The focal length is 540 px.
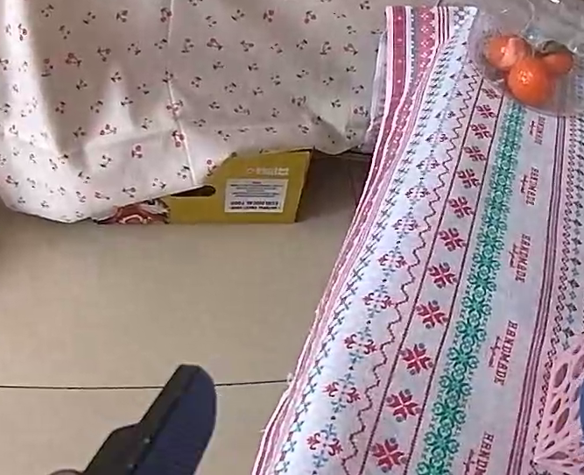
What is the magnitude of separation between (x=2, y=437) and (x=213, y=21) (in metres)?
0.50

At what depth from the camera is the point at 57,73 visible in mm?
483

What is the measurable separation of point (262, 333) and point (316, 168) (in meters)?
0.26

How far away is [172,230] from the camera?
68.0 cm

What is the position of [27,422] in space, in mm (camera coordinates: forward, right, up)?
(516, -298, -198)

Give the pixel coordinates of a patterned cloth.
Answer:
[464, 381]

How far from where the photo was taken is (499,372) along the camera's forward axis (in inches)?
10.81

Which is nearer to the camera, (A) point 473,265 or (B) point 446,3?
(A) point 473,265

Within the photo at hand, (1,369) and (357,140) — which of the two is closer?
(1,369)

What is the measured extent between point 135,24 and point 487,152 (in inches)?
14.50

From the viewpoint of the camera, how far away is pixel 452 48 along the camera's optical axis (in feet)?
1.54

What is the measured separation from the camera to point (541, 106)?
1.369 ft

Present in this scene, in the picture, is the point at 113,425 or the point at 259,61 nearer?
the point at 113,425

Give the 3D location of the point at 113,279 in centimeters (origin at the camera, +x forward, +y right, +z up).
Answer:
(62.9, -21.8, -5.0)

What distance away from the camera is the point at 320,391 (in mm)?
264

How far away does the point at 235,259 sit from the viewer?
669mm

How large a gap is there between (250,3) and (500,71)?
0.26m

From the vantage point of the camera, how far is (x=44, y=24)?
0.46 meters
